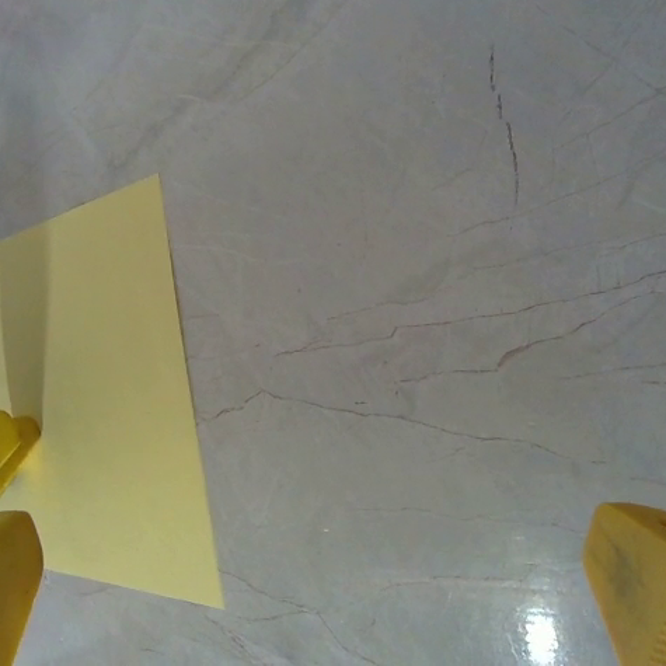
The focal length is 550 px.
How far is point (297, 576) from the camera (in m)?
0.210
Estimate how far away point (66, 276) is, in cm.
27.7
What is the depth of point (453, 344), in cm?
16.9
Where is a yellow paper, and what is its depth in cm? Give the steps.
Position in the image: (70, 300)
Edges: (57, 217), (113, 583)
Span in the image = √((113 − 57)² + (583 − 217)²) = 370 px
Physical span ≈ 18.7 cm
Depth = focal length × physical span / span in the image = 550 × 18.7 / 370 = 27.8 cm
